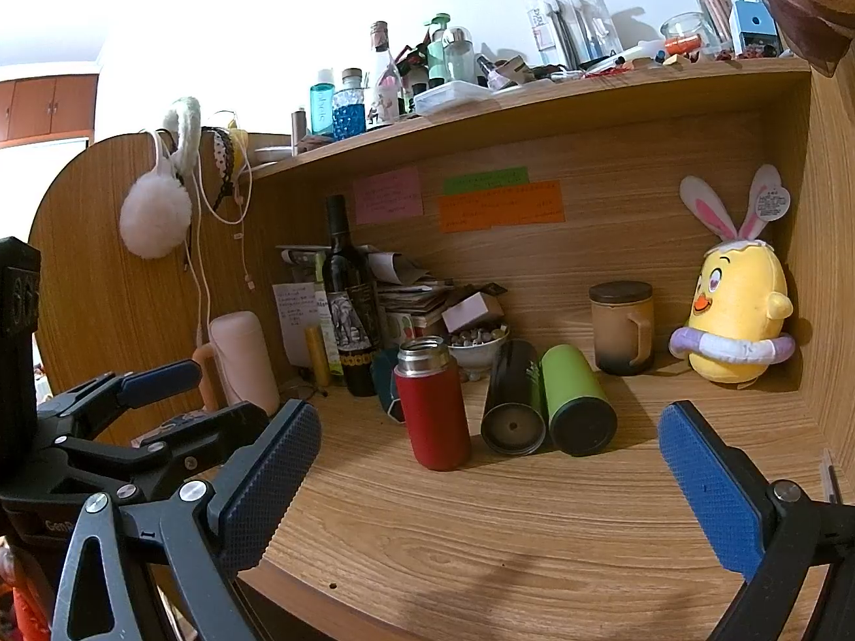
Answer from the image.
Question: Viewing this image upside down (turned, not mirrored), which side of the tan mug @ (624, 304) is the red flask @ (428, 372) on, right or left?
Answer: right

Question: If I want a cropped picture showing the wine bottle @ (348, 281) without the tan mug @ (624, 304), should I cut from the left or right side?
Answer: right

Question: If the wine bottle @ (348, 281) gets picked up only if it is not closer to the camera than the red flask @ (428, 372), does the wine bottle @ (348, 281) get picked up?
Answer: yes

